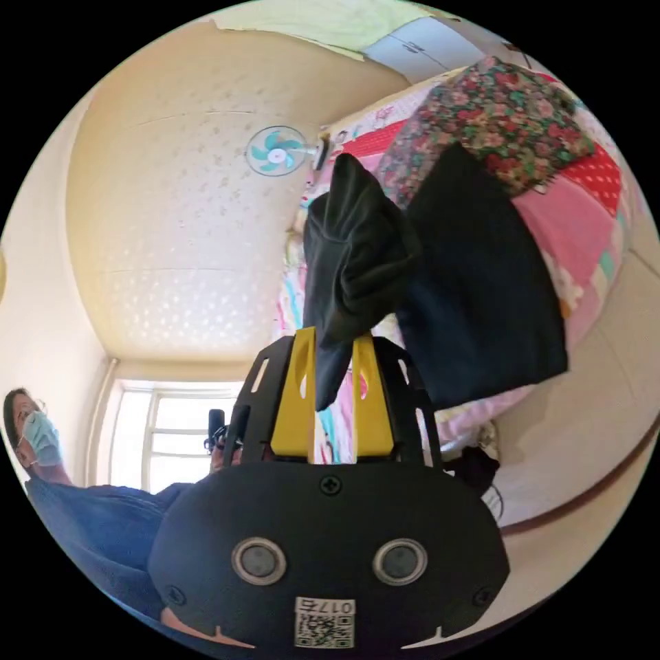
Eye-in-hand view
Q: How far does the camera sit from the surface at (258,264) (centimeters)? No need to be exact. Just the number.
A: 154
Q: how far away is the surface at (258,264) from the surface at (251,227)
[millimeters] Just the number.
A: 333
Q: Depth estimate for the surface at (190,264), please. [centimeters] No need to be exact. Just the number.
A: 131
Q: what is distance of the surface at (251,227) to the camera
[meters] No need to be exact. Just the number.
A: 1.29
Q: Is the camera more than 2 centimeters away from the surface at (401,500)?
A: Yes
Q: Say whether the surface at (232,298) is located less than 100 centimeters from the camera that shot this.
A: No
